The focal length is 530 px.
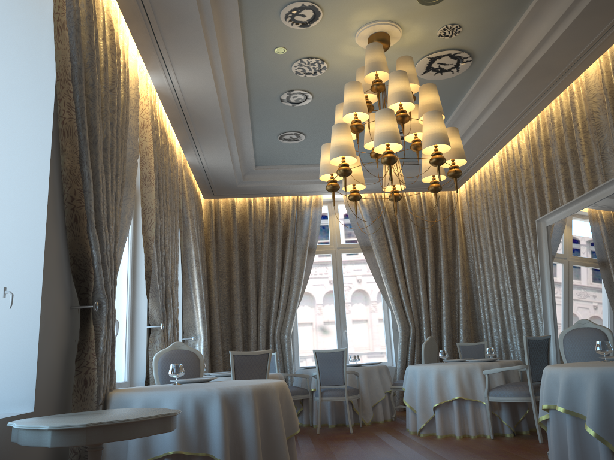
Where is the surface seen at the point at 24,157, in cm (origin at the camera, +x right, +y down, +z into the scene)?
(-190, -49, 358)

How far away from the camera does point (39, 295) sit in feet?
11.0

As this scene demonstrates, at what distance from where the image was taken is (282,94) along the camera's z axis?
687 cm

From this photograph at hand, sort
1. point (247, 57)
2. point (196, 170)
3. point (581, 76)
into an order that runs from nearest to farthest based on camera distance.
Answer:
point (247, 57) < point (581, 76) < point (196, 170)

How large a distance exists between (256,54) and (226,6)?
930mm

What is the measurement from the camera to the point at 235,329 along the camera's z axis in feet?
31.3

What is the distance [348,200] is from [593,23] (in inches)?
226

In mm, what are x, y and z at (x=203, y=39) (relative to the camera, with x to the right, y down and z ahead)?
(-1007, -1853, 5177)

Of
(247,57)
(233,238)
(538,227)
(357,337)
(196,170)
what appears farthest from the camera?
(357,337)

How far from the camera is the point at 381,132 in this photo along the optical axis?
15.4 ft

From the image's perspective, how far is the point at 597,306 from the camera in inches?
227

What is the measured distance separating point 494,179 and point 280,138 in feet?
12.4

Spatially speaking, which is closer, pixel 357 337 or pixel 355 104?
pixel 355 104

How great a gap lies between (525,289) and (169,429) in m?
6.64

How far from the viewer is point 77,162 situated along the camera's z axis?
3.70 m

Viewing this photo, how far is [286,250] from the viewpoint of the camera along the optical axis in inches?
394

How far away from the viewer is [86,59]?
13.1ft

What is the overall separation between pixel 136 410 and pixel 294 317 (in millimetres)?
6744

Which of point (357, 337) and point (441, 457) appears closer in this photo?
point (441, 457)

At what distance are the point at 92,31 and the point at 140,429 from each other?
9.96 ft

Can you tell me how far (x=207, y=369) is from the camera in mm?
8269

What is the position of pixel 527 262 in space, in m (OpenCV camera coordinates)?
(3.33, 0.49, 8.00)

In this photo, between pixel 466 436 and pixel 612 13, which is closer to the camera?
pixel 612 13
